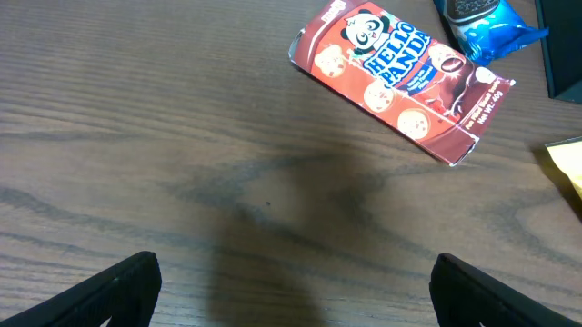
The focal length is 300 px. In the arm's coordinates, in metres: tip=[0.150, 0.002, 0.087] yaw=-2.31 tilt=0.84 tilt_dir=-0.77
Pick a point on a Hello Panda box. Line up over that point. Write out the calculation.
Hello Panda box: at (427, 91)
Going straight down, the gripper lands at: (285, 276)
Error right in the image ≈ 0.092 m
Error up in the image ≈ 0.115 m
Image right, in the arm's axes = (cos(yaw), sin(yaw)) = (cos(-2.31), sin(-2.31)) = (-0.674, -0.739)
Image up, in the arm's axes = (-sin(yaw), cos(yaw)) = (0.739, -0.674)
Move = error right × image right + error up × image up = 0.092 × (-0.674, -0.739) + 0.115 × (0.739, -0.674) = (0.023, -0.145) m
Goal = tip + move = (0.150, 0.002) + (0.023, -0.145) = (0.173, -0.143) m
Distance to move = √(0.023² + (-0.145)²) = 0.147 m
Lined up before the move (within 0.02 m)? 0.147 ≥ 0.02, so no
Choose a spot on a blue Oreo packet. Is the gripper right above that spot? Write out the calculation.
Blue Oreo packet: at (492, 32)
Going straight down, the gripper lands at: (285, 276)
Error right in the image ≈ 0.155 m
Error up in the image ≈ 0.175 m
Image right, in the arm's axes = (cos(yaw), sin(yaw)) = (cos(-2.31), sin(-2.31)) = (-0.674, -0.739)
Image up, in the arm's axes = (-sin(yaw), cos(yaw)) = (0.739, -0.674)
Move = error right × image right + error up × image up = 0.155 × (-0.674, -0.739) + 0.175 × (0.739, -0.674) = (0.025, -0.232) m
Goal = tip + move = (0.150, 0.002) + (0.025, -0.232) = (0.175, -0.230) m
Distance to move = √(0.025² + (-0.232)²) = 0.233 m
Lined up (within 0.02 m)? 0.233 ≥ 0.02, so no
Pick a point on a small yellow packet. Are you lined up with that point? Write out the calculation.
Small yellow packet: at (565, 150)
Going straight down, the gripper lands at: (285, 276)
Error right in the image ≈ 0.198 m
Error up in the image ≈ 0.086 m
Image right, in the arm's axes = (cos(yaw), sin(yaw)) = (cos(-2.31), sin(-2.31)) = (-0.674, -0.739)
Image up, in the arm's axes = (-sin(yaw), cos(yaw)) = (0.739, -0.674)
Move = error right × image right + error up × image up = 0.198 × (-0.674, -0.739) + 0.086 × (0.739, -0.674) = (-0.070, -0.204) m
Goal = tip + move = (0.150, 0.002) + (-0.070, -0.204) = (0.080, -0.202) m
Distance to move = √((-0.070)² + (-0.204)²) = 0.216 m
Lined up (within 0.02 m)? 0.216 ≥ 0.02, so no
